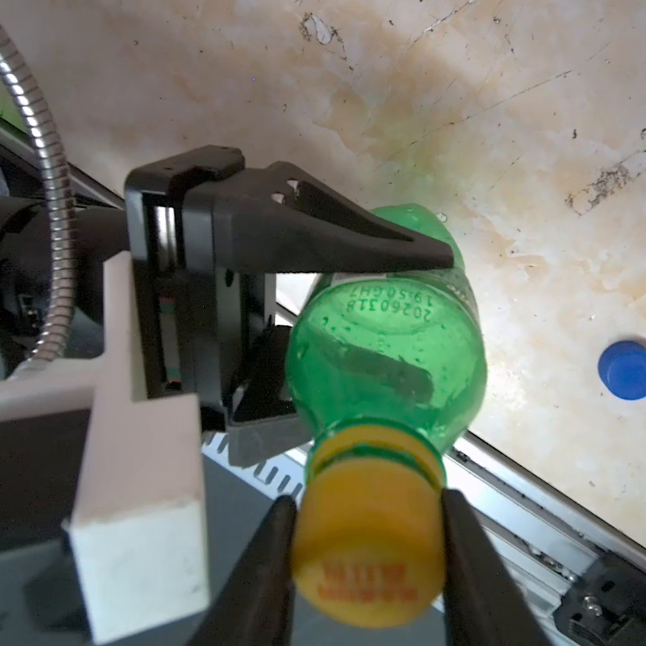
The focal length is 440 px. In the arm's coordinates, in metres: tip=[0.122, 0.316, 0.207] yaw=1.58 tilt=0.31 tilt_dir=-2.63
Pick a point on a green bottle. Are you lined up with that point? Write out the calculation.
Green bottle: at (385, 356)
Spot straight below the gripper: (372, 524)
Error right in the image ≈ -0.001 m
Error up in the image ≈ 0.026 m
Image right, in the arm's axes = (cos(yaw), sin(yaw)) = (cos(1.58), sin(1.58)) = (-0.009, 1.000)
Image up, in the arm's axes = (-sin(yaw), cos(yaw)) = (-1.000, -0.009)
Move = error right × image right + error up × image up = -0.001 × (-0.009, 1.000) + 0.026 × (-1.000, -0.009) = (-0.026, -0.001) m
New position = tip + move = (0.122, 0.316) + (-0.026, -0.001) = (0.096, 0.315) m
Distance to move = √((-0.026)² + (-0.001)²) = 0.026 m
Lined up (within 0.02 m)? 0.026 ≥ 0.02, so no
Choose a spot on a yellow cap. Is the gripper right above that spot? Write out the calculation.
Yellow cap: at (367, 548)
Spot straight below the gripper: (372, 524)
Error right in the image ≈ 0.001 m
Error up in the image ≈ 0.009 m (measured parallel to the ground, though from here the point appears below the landing spot)
Image right, in the arm's axes = (cos(yaw), sin(yaw)) = (cos(1.58), sin(1.58)) = (-0.009, 1.000)
Image up, in the arm's axes = (-sin(yaw), cos(yaw)) = (-1.000, -0.009)
Move = error right × image right + error up × image up = 0.001 × (-0.009, 1.000) + 0.009 × (-1.000, -0.009) = (-0.009, 0.001) m
New position = tip + move = (0.122, 0.316) + (-0.009, 0.001) = (0.113, 0.317) m
Distance to move = √((-0.009)² + 0.001²) = 0.009 m
Lined up (within 0.02 m)? 0.009 < 0.02, so yes
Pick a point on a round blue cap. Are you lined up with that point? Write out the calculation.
Round blue cap: at (629, 373)
Spot straight below the gripper: (372, 524)
Error right in the image ≈ 0.131 m
Error up in the image ≈ -0.039 m (measured parallel to the ground, though from here the point appears above the landing spot)
Image right, in the arm's axes = (cos(yaw), sin(yaw)) = (cos(1.58), sin(1.58)) = (-0.009, 1.000)
Image up, in the arm's axes = (-sin(yaw), cos(yaw)) = (-1.000, -0.009)
Move = error right × image right + error up × image up = 0.131 × (-0.009, 1.000) + (-0.039) × (-1.000, -0.009) = (0.038, 0.131) m
New position = tip + move = (0.122, 0.316) + (0.038, 0.131) = (0.160, 0.447) m
Distance to move = √(0.038² + 0.131²) = 0.136 m
Lined up (within 0.02 m)? 0.136 ≥ 0.02, so no
